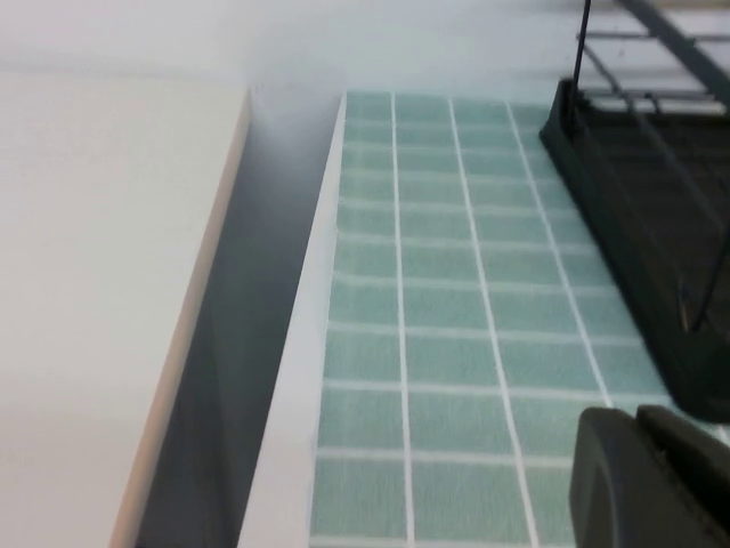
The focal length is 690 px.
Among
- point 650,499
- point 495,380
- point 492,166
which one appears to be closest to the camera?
point 650,499

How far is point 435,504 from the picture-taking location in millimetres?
292

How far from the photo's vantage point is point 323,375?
0.349 meters

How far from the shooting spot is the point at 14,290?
1.279 ft

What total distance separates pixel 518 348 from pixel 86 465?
0.217 m

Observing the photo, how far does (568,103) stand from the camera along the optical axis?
0.532 meters

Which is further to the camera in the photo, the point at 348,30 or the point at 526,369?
the point at 348,30

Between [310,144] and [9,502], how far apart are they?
0.444 m

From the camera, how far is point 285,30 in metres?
0.599

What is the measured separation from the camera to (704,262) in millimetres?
423

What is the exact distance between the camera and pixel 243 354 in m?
0.818

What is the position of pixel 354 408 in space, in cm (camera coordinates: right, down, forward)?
(-0.6, 6.1, 33.2)

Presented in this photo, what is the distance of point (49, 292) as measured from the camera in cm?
39.0

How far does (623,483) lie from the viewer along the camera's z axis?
3.47 inches

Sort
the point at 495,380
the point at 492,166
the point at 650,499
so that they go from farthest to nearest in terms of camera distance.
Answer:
the point at 492,166 → the point at 495,380 → the point at 650,499

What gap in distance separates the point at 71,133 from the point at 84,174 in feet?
0.219

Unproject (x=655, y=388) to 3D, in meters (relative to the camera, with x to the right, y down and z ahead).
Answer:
(0.144, 0.054, 0.351)

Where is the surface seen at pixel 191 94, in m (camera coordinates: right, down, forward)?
(-0.154, -0.162, 0.607)

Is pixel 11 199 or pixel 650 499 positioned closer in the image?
pixel 650 499

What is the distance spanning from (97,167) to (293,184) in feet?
0.726

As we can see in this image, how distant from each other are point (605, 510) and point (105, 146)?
503 millimetres

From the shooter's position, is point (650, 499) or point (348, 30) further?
point (348, 30)

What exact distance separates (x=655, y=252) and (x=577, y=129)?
15.7 centimetres
